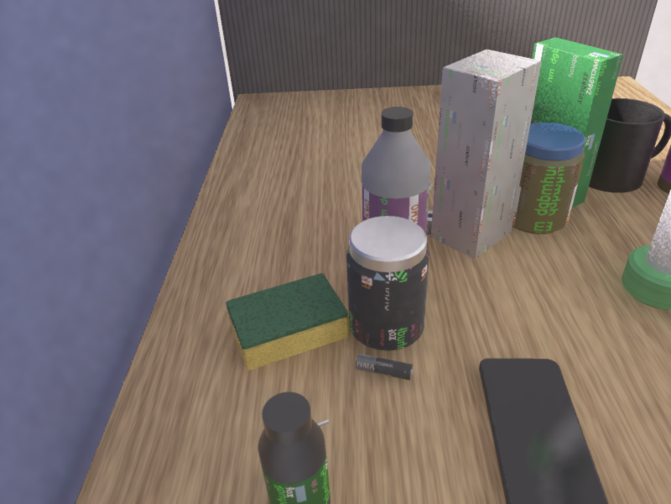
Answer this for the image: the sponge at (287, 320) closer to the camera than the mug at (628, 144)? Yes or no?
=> Yes
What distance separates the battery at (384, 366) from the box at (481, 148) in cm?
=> 23.8 centimeters
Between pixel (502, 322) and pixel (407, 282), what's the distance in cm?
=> 13.6 centimeters
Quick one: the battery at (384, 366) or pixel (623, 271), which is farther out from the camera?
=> Pixel (623, 271)
